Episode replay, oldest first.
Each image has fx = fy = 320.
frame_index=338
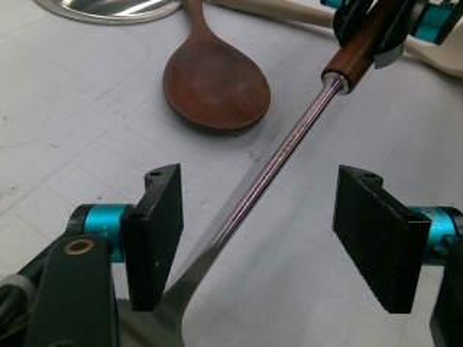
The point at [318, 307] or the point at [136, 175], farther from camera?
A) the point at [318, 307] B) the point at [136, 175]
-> B)
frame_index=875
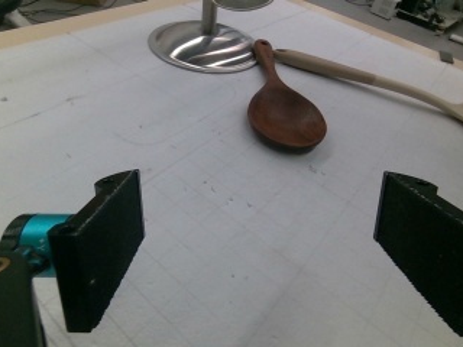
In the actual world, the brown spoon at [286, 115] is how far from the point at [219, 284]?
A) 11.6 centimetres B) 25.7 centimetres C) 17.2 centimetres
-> C)
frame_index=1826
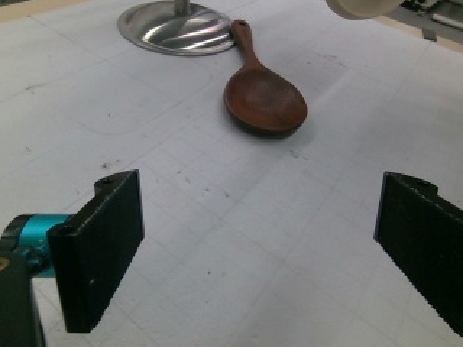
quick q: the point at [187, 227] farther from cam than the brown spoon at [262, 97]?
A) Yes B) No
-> B)
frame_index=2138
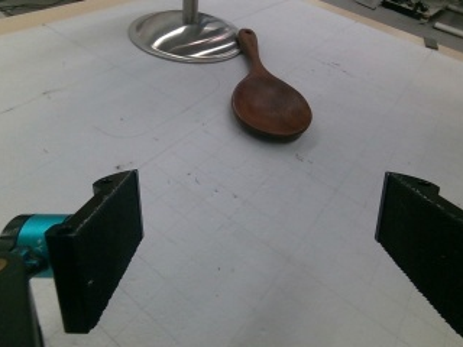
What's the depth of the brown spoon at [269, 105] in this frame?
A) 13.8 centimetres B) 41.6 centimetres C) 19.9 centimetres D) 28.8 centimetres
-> D)
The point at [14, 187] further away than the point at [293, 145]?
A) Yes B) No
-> B)
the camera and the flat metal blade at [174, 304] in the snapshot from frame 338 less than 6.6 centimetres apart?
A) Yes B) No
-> B)
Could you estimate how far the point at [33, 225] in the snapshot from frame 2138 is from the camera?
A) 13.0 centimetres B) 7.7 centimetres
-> B)
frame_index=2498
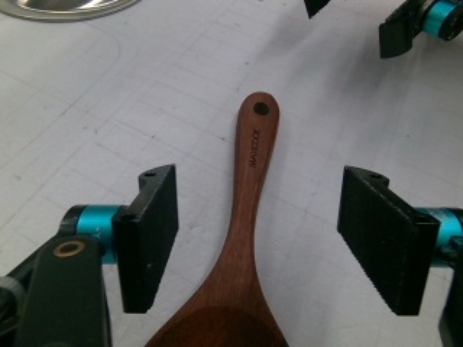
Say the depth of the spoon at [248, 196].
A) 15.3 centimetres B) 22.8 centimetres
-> A)
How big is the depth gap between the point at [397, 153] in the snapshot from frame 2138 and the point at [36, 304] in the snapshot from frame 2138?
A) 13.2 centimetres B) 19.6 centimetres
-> A)
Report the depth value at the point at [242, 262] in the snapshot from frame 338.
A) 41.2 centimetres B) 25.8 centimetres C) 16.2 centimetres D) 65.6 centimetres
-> C)
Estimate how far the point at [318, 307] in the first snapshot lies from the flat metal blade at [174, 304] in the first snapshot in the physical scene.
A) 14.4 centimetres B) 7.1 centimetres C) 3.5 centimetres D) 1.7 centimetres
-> B)
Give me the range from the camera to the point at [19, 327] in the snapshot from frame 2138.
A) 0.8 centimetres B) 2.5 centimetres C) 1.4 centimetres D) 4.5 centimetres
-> D)
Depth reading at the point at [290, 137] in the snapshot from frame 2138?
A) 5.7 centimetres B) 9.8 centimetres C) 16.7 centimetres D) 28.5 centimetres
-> D)
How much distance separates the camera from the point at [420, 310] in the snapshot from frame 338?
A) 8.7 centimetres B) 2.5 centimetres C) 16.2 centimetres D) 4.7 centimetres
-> C)
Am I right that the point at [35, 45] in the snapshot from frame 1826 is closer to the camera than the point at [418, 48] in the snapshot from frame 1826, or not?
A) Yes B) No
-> A)
